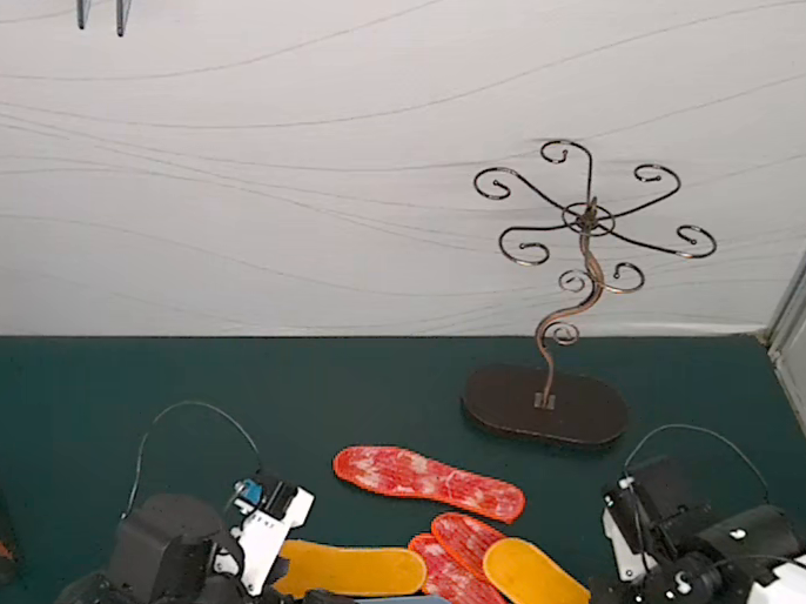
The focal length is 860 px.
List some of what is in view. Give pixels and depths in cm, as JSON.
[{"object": "bronze scroll jewelry stand", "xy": [525, 400], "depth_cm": 115.4}]
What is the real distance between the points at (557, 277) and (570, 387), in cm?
20.4
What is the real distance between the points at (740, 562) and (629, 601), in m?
0.163
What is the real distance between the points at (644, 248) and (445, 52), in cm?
30.8
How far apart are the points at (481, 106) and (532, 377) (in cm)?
34.3
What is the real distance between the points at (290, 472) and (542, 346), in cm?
35.4
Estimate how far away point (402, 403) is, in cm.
117.6
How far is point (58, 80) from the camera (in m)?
0.975
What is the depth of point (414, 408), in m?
1.176
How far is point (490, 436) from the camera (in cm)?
114.4
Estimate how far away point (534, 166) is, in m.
0.970
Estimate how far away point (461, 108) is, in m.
1.007
